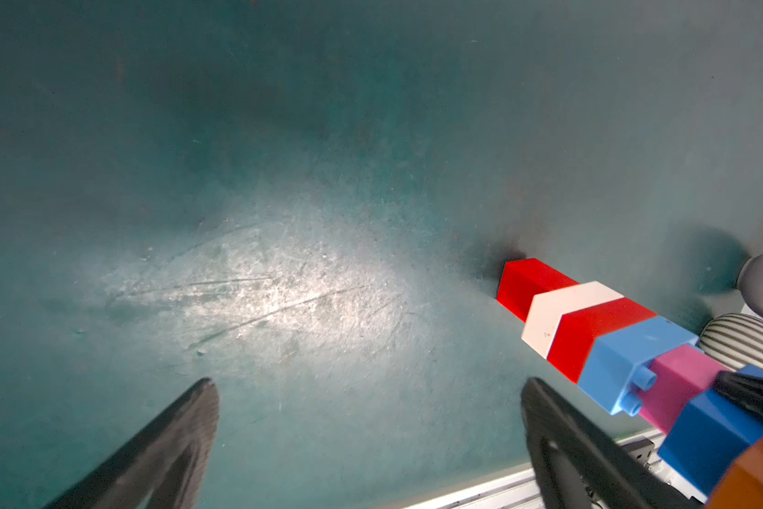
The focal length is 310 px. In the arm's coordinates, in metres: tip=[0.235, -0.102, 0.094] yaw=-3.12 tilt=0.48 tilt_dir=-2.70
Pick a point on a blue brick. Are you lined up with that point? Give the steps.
Blue brick: pixel (616, 374)
Going straight down, the gripper lands at: (304, 288)
Offset right in the picture ≈ 0.133 m
Offset up in the picture ≈ -0.033 m
Picture right, in the arm's axes = (cos(yaw), sin(yaw)) = (cos(-3.12), sin(-3.12)) = (-1.000, -0.022)
Picture up, in the arm's axes = (-sin(yaw), cos(yaw)) = (0.022, -1.000)
Move = offset right · picture right + offset up · picture up = 0.133 · (-1.000, -0.022) + (-0.033) · (0.022, -1.000) = (-0.134, 0.030) m
Target = tip + move = (0.235, -0.102) + (-0.134, 0.030) = (0.101, -0.072) m
Length of the move = √((-0.134)² + 0.030²) = 0.137 m
Lined up (within 0.02 m)? 0.137 ≥ 0.02, so no
